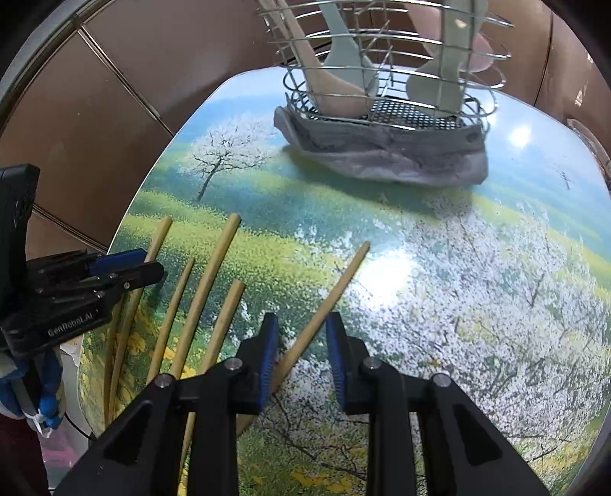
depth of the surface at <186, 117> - 12 inches.
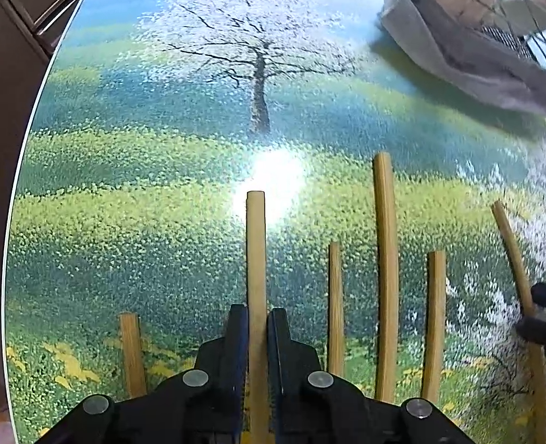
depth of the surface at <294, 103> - 6 inches.
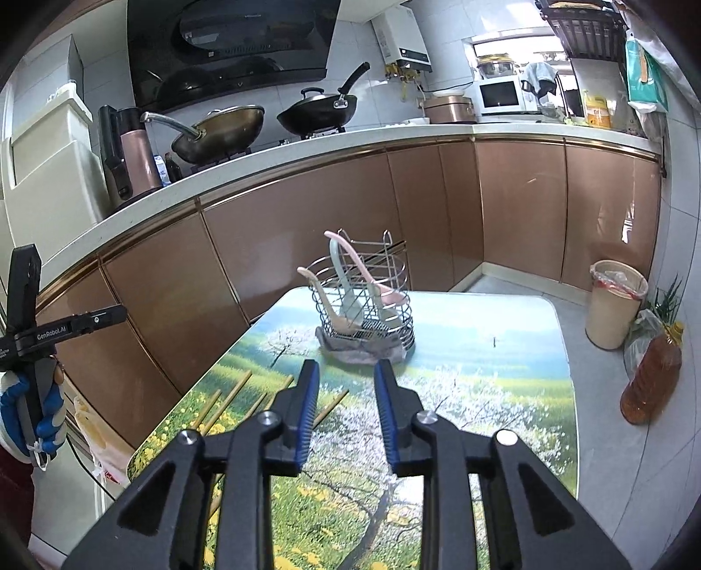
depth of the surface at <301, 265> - 27 inches.
